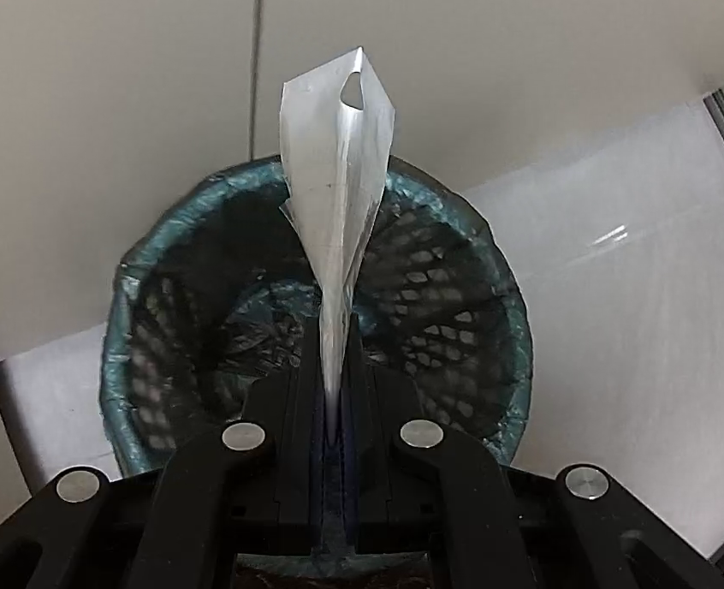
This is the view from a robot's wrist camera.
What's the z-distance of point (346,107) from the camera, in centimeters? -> around 9.8 centimeters
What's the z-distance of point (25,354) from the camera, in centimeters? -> around 71.0 centimeters
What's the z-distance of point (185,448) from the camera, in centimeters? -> around 7.6 centimeters
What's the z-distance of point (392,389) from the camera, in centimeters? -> around 9.7 centimeters
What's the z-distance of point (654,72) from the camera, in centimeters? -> around 50.2 centimeters
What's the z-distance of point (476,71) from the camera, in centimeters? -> around 32.3 centimeters
